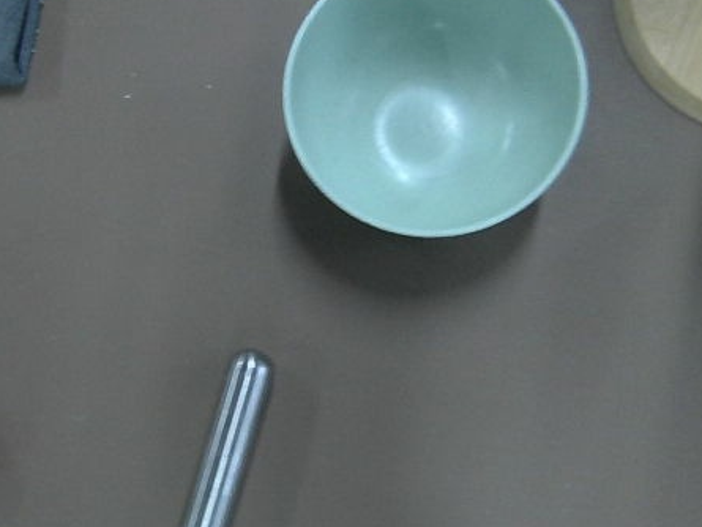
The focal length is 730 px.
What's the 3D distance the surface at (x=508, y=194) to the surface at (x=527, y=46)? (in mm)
73

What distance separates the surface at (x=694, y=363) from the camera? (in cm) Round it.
37

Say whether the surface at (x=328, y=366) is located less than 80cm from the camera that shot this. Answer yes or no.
yes

